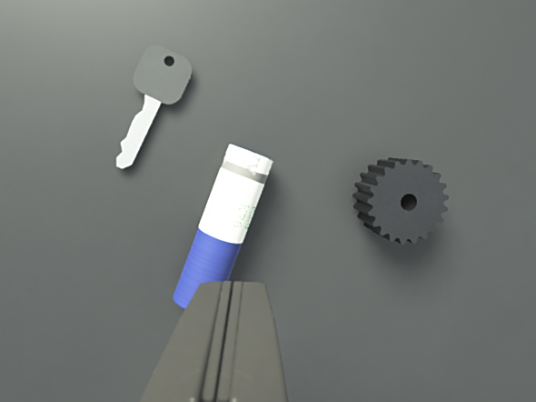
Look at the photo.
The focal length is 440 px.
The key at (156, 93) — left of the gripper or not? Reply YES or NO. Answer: YES
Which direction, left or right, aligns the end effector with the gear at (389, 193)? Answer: right
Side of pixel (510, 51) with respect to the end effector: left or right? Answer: right
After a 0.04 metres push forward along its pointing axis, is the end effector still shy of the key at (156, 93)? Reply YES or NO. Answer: YES
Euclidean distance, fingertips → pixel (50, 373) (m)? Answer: approx. 0.111 metres
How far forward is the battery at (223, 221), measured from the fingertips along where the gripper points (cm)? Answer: approx. 4.7 centimetres
